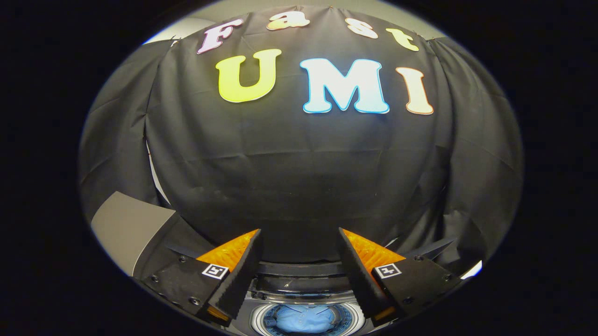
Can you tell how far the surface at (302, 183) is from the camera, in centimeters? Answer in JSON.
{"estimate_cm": 62.6}
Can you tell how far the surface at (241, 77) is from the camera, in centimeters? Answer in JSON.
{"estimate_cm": 47.7}
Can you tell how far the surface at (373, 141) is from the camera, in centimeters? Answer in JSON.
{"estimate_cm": 53.3}
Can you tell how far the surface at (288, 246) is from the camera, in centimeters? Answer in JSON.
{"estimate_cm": 78.5}
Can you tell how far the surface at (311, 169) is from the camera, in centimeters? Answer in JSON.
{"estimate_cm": 60.1}
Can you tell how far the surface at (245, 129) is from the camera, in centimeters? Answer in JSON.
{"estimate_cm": 55.8}
